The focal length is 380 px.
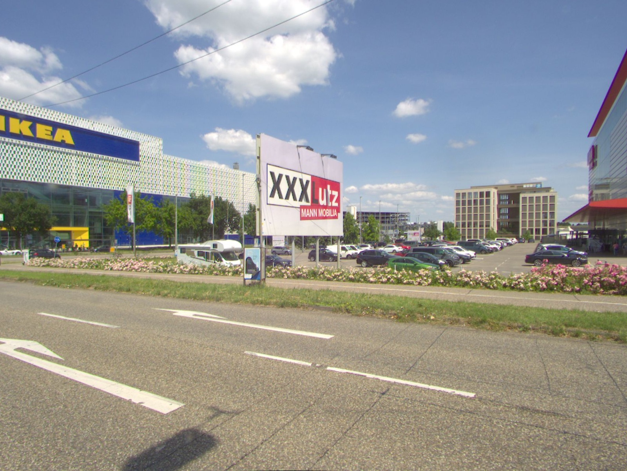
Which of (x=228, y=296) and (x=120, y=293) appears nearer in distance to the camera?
(x=228, y=296)

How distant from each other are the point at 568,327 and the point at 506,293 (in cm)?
454

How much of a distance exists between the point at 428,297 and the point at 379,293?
1.29 metres

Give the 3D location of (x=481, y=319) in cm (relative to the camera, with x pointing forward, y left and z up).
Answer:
(727, -308, -148)

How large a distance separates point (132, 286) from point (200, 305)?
14.6 ft

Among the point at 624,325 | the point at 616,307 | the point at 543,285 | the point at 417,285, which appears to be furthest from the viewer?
the point at 417,285

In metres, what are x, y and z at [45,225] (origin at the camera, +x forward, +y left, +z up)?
(69.75, 50.68, 1.84)

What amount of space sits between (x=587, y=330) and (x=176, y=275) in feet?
48.6

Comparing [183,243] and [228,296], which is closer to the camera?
[228,296]

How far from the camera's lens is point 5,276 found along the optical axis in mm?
16977

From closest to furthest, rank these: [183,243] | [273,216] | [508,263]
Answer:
[273,216], [183,243], [508,263]

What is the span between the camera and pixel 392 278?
44.1 feet

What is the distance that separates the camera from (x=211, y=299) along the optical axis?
10.4m

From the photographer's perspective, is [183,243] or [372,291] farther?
[183,243]

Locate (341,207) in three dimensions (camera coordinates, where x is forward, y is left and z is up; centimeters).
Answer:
(2316, -166, 160)

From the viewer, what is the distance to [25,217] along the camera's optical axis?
66085 millimetres

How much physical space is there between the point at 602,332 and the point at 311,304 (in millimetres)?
5326

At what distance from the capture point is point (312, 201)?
20.1 m

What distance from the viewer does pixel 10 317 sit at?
7581mm

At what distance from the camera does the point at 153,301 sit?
1010cm

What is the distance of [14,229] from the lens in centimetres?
6832

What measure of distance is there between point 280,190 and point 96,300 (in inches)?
373

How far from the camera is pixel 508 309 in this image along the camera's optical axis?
801 centimetres
